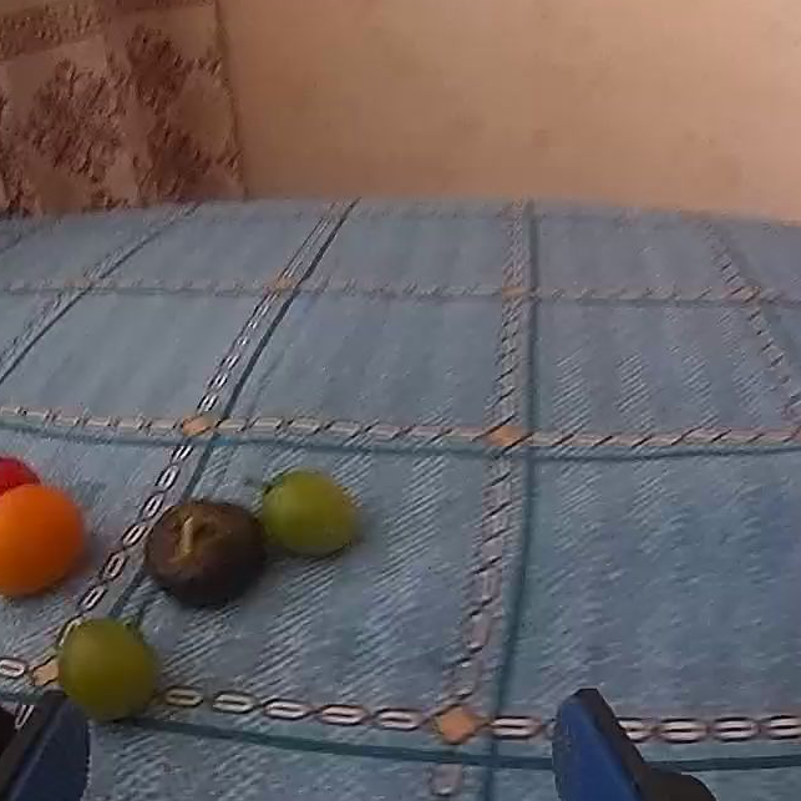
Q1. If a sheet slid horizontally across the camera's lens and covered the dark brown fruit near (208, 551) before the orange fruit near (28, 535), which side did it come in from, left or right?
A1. right

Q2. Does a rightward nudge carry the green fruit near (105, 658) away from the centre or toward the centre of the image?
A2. toward the centre

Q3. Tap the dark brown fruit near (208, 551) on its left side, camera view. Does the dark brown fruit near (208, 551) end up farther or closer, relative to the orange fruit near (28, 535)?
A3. farther

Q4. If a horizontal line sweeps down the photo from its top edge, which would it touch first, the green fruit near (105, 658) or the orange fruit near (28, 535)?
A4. the orange fruit

